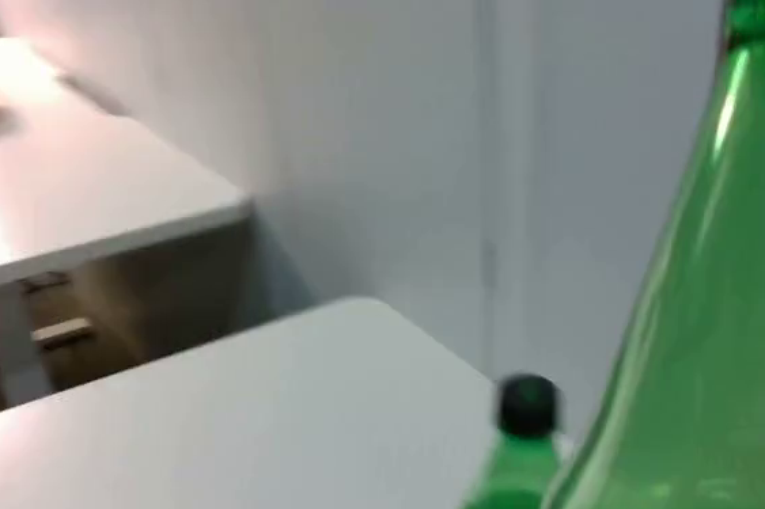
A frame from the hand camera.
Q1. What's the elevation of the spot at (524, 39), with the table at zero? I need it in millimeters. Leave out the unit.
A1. 314

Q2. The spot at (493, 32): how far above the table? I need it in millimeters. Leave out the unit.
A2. 313

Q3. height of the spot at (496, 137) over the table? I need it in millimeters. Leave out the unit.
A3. 234

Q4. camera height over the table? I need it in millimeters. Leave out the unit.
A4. 455

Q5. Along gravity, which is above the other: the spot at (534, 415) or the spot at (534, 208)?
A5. spot at (534, 415)

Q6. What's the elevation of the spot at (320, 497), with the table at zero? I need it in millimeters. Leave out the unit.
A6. 0

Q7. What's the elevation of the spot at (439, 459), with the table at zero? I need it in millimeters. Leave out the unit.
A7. 0

